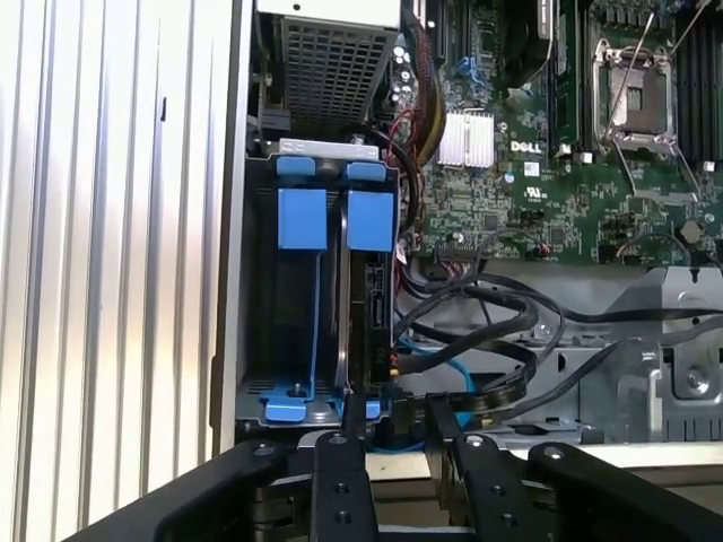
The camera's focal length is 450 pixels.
If I drew a straight line from the surface at <419, 280> to the surface at <268, 130>, how long would it be? Use millimetres. A rough figure will do.
Answer: 175
Need depth of the surface at <685, 117> from the camera. Use millimetres. A rough figure will do.
Answer: 379
Tell me by how much the surface at <158, 113> is farther from the camera than the surface at <268, 130>. Use millimetres. A rough figure will do.
Answer: 128
What is the distance between the camera and the surface at <17, 265>? Use millimetres. A rough figure will do.
Answer: 309
